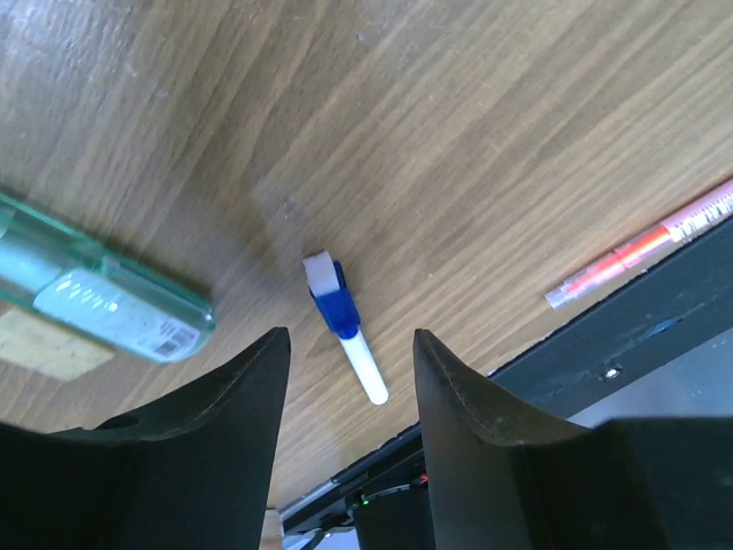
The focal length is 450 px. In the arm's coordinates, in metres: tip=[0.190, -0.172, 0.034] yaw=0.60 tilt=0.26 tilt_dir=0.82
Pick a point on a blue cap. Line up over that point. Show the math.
Blue cap: pixel (337, 306)
Going straight down, the gripper lands at: (344, 315)
Gap right in the picture ≈ -0.002 m
Gap up in the picture ≈ 0.005 m
Picture right, in the arm's axes = (cos(yaw), sin(yaw)) = (cos(0.60), sin(0.60)) = (0.825, 0.565)
Picture up, in the arm's axes = (-sin(yaw), cos(yaw)) = (-0.565, 0.825)
Move = gap right × picture right + gap up × picture up = -0.002 × (0.825, 0.565) + 0.005 × (-0.565, 0.825) = (-0.004, 0.003) m
New position = tip + move = (0.190, -0.172) + (-0.004, 0.003) = (0.186, -0.169) m
Distance to move = √((-0.004)² + 0.003²) = 0.005 m
Lined up to begin with (within 0.02 m)? 0.005 < 0.02, so yes
